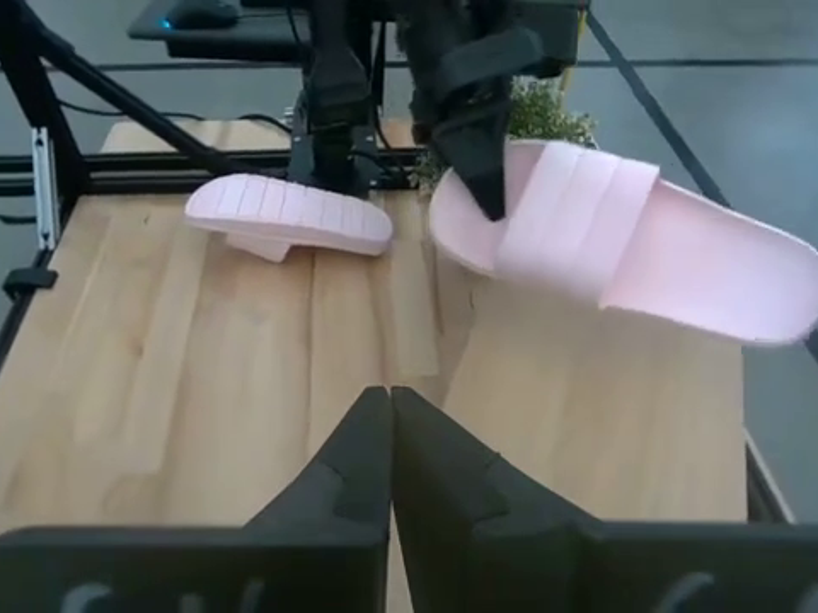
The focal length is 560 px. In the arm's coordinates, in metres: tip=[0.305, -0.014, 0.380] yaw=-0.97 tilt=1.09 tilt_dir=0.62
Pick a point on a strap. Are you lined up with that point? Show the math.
Strap: at (571, 218)
Where the gripper would land if lowered vertically: below the image
Gap right in the image ≈ 0.131 m
Gap up in the image ≈ 0.218 m
Image right, in the arm's axes = (cos(yaw), sin(yaw)) = (cos(-0.97), sin(-0.97)) = (0.565, -0.825)
Image up, in the arm's axes = (-sin(yaw), cos(yaw)) = (0.825, 0.565)
Move = gap right * image right + gap up * image up = 0.131 * (0.565, -0.825) + 0.218 * (0.825, 0.565) = (0.254, 0.015) m
New position = tip + move = (0.305, -0.014) + (0.254, 0.015) = (0.559, 0.001) m
Distance to move = sqrt(0.254^2 + 0.015^2) = 0.254 m
Lined up (within 0.02 m)? 0.254 >= 0.02, so no
